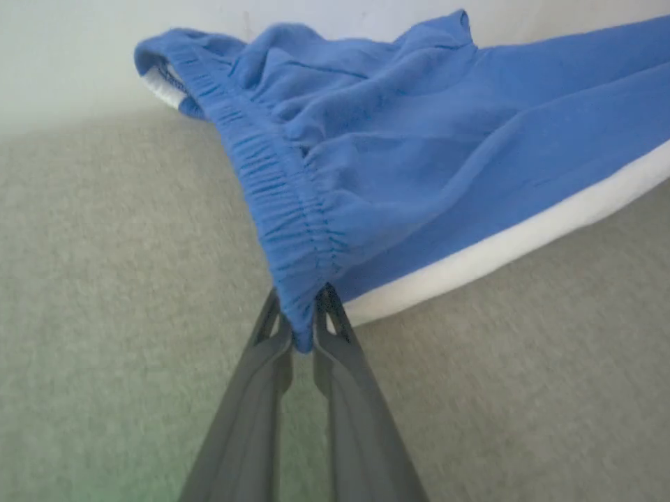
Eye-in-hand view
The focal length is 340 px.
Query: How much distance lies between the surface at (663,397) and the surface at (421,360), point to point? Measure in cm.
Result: approx. 9.6 cm
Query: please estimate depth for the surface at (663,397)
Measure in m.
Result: approx. 0.128 m
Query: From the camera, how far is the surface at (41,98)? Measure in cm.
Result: approx. 24.4 cm
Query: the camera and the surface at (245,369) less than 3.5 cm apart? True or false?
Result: false
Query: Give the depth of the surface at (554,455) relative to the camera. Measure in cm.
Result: approx. 10.9 cm
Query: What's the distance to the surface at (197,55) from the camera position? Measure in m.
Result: approx. 0.137 m
